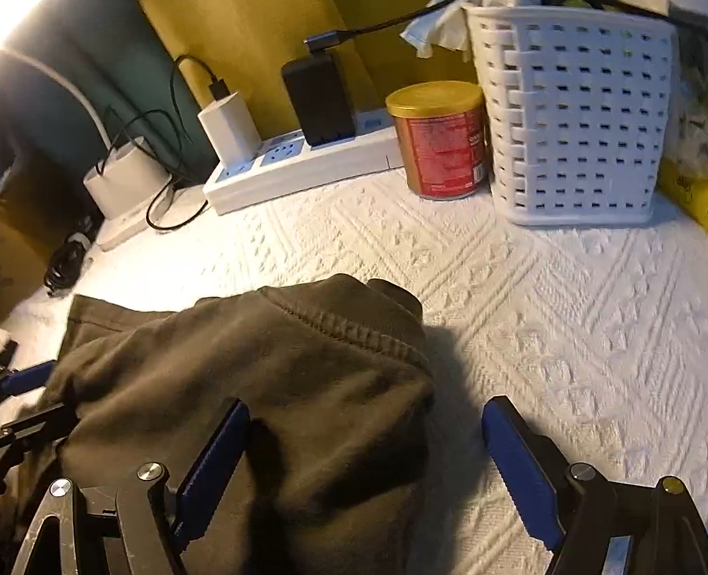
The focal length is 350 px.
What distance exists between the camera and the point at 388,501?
0.09 metres

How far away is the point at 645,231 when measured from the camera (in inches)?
5.44

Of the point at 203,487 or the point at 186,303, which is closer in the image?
the point at 203,487

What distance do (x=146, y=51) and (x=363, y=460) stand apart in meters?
0.35

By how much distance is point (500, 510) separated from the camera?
88 mm

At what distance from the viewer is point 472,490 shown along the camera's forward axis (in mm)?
96

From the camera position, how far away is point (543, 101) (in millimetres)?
115

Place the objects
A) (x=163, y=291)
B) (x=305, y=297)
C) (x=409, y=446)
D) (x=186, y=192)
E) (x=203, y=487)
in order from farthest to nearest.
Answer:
(x=186, y=192) > (x=163, y=291) > (x=305, y=297) > (x=409, y=446) > (x=203, y=487)

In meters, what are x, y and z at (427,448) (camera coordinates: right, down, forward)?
(0.026, 0.057, 0.111)

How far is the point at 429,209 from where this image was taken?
19.8 centimetres

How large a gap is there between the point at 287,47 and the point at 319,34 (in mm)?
39

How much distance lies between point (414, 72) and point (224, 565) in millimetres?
311

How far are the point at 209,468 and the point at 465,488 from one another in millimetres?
80

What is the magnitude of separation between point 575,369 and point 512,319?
0.04 m

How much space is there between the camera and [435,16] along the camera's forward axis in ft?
0.51

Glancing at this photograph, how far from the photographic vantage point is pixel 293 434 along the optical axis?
107mm

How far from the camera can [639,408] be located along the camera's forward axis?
0.298 feet

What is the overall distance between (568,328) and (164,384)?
0.561 ft

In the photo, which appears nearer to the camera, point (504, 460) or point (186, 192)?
point (504, 460)

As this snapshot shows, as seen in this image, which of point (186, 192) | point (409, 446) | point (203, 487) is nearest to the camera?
point (203, 487)

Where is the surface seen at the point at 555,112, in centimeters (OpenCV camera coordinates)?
(8.5, -7.6, 11.7)

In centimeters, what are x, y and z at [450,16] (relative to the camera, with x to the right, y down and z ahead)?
(5.2, -15.3, 14.7)

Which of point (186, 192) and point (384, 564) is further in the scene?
point (186, 192)
